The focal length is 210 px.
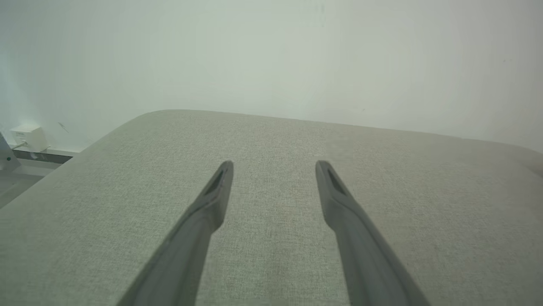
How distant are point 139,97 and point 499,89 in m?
1.14

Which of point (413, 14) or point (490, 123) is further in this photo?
point (490, 123)

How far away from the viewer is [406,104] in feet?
2.08

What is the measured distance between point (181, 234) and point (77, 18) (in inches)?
33.38

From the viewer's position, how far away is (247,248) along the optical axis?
199 mm

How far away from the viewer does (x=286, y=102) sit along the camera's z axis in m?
0.65

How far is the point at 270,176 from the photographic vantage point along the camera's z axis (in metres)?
0.28

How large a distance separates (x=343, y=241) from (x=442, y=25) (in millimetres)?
730

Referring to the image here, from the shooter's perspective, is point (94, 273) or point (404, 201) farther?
point (404, 201)

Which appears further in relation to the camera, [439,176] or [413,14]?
[413,14]

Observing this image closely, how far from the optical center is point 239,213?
9.07 inches

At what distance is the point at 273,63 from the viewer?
59.5 cm

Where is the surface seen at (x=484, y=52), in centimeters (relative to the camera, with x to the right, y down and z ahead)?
(59.6, -31.0, 54.5)

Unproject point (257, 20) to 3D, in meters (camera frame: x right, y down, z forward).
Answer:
(-0.042, -0.379, 0.542)

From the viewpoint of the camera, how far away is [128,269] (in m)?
0.18

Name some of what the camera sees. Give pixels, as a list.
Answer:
- white box (26, 138)

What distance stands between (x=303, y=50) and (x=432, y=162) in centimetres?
43.3

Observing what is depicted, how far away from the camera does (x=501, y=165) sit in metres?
0.37
